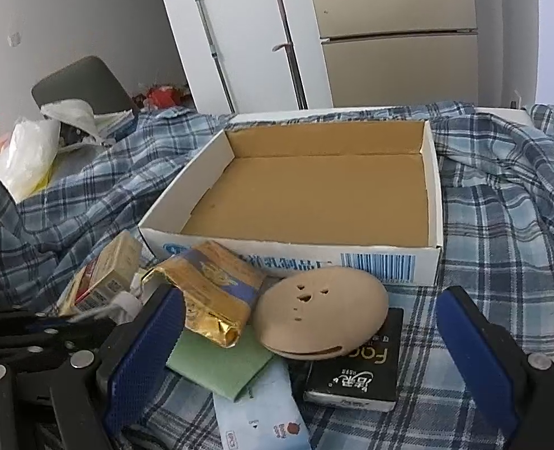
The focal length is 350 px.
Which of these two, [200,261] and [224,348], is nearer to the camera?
[224,348]

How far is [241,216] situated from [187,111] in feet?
0.936

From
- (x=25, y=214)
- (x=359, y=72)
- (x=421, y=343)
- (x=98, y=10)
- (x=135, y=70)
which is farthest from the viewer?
(x=135, y=70)

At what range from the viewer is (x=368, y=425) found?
0.162 m

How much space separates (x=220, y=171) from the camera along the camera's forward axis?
0.399 m

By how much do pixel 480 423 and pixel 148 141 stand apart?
0.517 metres

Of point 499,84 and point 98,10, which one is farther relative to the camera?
point 98,10

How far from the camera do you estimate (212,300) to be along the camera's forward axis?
199 millimetres

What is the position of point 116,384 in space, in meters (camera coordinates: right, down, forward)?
(-0.038, 0.038, 0.068)

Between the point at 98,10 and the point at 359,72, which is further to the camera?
the point at 98,10

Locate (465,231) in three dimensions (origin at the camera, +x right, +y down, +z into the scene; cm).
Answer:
(15.1, 0.8, 24.9)

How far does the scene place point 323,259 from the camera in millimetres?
230

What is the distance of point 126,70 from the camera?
2.750m

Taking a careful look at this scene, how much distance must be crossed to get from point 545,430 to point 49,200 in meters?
0.494

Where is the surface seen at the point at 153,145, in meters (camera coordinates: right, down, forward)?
(-0.183, -0.112, 0.470)

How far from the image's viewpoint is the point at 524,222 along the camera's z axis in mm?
231

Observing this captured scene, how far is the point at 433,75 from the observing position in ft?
3.133

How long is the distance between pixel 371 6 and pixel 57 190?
986 millimetres

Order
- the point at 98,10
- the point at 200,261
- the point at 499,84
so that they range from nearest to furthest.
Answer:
1. the point at 200,261
2. the point at 499,84
3. the point at 98,10

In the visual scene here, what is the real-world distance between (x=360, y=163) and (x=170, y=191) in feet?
0.649

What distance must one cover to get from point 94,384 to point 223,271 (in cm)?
16.2

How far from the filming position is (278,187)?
1.160ft

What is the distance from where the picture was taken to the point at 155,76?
3.081 m
